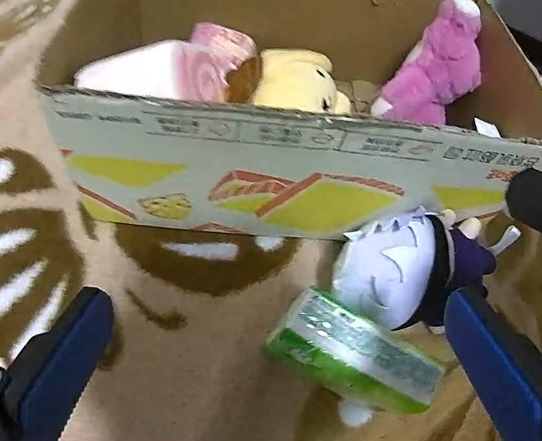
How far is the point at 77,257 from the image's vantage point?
21.3cm

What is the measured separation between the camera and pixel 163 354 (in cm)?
19.9

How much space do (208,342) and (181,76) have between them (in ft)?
0.44

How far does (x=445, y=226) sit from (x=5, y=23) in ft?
1.49

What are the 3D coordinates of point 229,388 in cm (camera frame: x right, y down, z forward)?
(-2.1, 8.8, 19.5)

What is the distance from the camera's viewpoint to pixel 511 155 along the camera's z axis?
15.8 centimetres

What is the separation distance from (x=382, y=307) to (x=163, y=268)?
121 mm

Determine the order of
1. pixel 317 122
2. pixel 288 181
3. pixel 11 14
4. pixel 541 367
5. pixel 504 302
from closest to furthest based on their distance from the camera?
pixel 541 367 → pixel 317 122 → pixel 288 181 → pixel 504 302 → pixel 11 14

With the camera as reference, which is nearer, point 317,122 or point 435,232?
point 317,122

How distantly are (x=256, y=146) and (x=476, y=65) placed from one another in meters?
0.16

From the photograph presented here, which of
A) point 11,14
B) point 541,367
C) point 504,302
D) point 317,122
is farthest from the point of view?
point 11,14

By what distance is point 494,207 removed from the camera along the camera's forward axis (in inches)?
7.93

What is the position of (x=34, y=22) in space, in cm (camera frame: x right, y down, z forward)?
(-24.6, -19.5, 32.1)

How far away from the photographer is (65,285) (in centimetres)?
20.6

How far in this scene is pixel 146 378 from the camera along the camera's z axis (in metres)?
0.19

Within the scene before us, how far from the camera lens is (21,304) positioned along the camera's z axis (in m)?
0.20

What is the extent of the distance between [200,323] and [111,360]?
0.05 meters

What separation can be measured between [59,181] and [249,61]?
5.54 inches

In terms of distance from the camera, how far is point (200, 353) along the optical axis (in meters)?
0.20

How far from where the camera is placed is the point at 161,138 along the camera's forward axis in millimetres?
152

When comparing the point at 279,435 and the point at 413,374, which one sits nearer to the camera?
the point at 413,374

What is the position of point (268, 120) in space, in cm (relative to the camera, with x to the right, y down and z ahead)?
(-0.1, -3.6, 14.1)

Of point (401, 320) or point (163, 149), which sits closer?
point (163, 149)
